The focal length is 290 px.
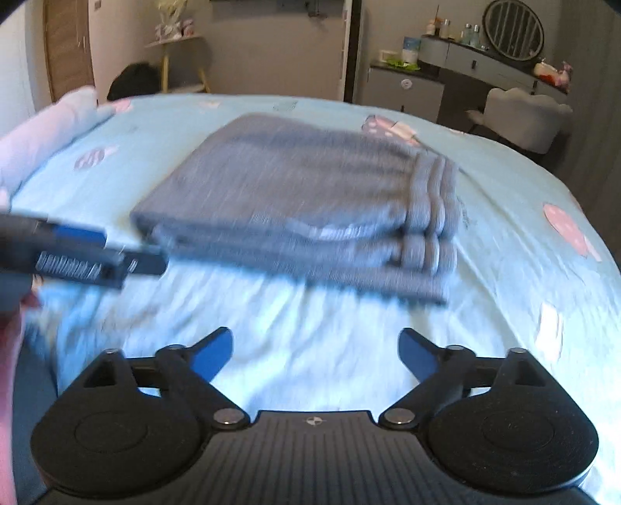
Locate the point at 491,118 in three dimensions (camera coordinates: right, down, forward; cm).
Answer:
(84.9, -71.4, 107.8)

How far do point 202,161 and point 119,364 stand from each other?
29.2 cm

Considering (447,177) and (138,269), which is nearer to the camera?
(138,269)

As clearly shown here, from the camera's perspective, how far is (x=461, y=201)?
369mm

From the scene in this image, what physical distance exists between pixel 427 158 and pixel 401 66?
1.361m

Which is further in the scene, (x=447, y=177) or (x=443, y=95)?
(x=443, y=95)

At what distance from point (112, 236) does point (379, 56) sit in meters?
1.704

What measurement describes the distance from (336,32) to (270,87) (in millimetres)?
584

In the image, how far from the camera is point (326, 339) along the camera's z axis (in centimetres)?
22.5

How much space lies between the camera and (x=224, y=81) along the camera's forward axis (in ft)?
5.483

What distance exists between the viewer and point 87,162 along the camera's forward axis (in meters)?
0.432

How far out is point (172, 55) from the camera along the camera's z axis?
151.9 cm

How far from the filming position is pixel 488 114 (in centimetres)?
107.9

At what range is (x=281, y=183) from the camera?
289mm

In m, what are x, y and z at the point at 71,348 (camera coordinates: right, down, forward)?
(-0.224, 0.075, 0.189)

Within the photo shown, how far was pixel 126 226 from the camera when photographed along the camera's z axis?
0.298 metres

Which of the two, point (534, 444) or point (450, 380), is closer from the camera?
point (534, 444)
